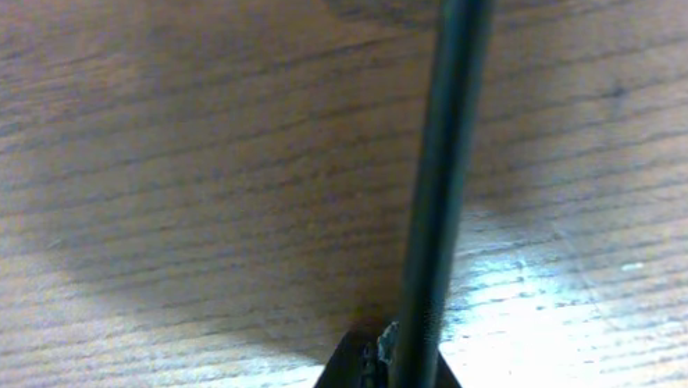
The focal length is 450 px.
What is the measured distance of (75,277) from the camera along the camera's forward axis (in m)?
0.094

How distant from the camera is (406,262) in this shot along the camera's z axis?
0.088 meters

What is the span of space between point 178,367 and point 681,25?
0.382 ft

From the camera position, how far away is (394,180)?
83mm

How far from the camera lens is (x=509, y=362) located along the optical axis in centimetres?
9.4

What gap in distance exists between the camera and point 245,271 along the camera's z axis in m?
0.091

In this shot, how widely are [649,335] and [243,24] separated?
0.331 ft

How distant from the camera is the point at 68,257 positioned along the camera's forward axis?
9.3cm

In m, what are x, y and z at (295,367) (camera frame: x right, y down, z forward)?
(-0.010, 0.037, 0.097)

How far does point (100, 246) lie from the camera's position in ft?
0.300

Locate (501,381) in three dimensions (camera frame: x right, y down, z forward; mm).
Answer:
(34, 41, 95)

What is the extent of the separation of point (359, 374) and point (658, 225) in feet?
0.209

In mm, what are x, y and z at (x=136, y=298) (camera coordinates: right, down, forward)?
(-42, 21, 95)

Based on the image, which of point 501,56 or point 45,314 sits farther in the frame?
point 45,314

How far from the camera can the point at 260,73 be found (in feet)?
0.258

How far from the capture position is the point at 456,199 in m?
0.083

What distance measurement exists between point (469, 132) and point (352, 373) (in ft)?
0.149

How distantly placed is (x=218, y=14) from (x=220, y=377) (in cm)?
7.3
